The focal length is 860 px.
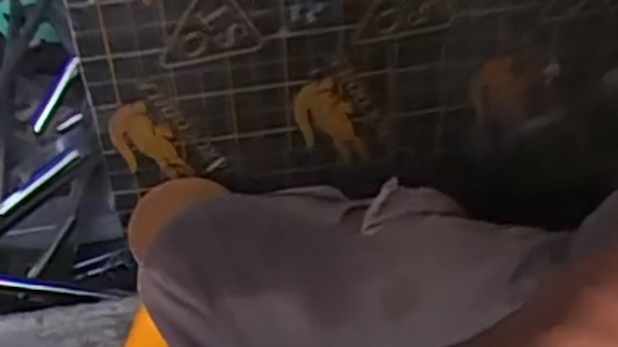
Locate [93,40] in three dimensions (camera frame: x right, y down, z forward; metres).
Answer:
(-0.182, -0.111, 0.725)

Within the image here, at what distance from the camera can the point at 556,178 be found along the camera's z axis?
925 mm

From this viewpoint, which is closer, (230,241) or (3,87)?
(230,241)

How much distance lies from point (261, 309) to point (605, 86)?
0.496 meters

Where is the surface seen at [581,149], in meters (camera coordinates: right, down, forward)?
(0.283, -0.024, 0.909)

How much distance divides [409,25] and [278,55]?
4.71 inches

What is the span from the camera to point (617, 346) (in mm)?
242

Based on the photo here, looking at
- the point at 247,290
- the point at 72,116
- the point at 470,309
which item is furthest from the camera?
the point at 72,116

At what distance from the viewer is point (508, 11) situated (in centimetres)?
78.8

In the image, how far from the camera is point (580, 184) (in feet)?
3.070

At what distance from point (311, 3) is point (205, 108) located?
137 mm

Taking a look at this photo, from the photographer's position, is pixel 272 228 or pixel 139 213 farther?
pixel 139 213

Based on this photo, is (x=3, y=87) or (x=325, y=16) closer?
(x=325, y=16)

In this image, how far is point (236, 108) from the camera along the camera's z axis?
2.623ft

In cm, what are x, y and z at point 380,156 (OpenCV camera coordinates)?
(7.1, -1.6, 86.9)

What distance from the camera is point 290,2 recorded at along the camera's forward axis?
29.28 inches

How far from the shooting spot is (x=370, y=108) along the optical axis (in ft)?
2.716

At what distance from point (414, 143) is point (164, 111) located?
251 millimetres

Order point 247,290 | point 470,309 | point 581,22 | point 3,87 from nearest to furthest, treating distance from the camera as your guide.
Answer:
1. point 470,309
2. point 247,290
3. point 581,22
4. point 3,87

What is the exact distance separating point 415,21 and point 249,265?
337 mm

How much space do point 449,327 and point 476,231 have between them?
8.0cm

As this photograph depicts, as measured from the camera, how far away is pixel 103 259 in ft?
3.990

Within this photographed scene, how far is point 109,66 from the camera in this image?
74.5 centimetres
